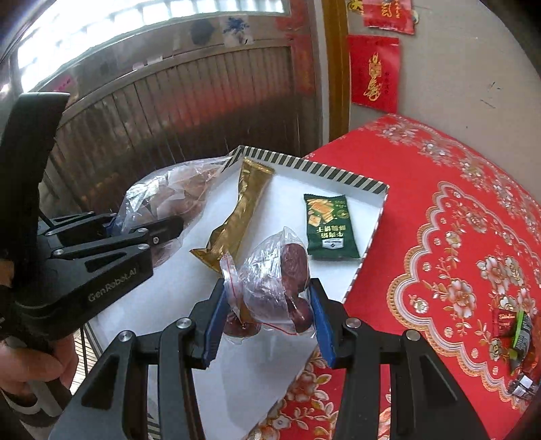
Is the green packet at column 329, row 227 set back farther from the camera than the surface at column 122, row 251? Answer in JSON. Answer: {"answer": true}
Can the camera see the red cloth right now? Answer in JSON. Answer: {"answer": true}
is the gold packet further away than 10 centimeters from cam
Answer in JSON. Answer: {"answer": true}
